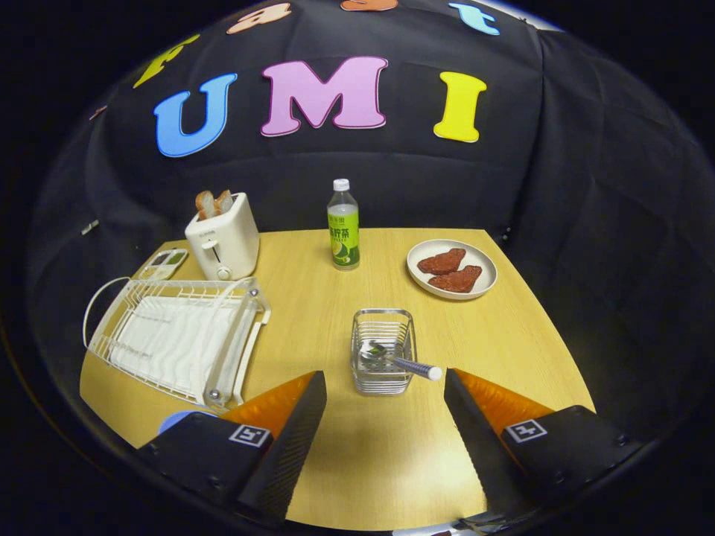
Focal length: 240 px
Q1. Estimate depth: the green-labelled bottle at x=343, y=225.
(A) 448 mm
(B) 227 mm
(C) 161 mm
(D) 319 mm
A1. A

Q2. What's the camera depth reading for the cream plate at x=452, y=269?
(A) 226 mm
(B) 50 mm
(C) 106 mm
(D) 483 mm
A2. D

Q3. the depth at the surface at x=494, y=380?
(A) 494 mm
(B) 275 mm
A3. B

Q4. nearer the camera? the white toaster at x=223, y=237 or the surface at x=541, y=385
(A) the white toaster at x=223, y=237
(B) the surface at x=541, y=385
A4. B

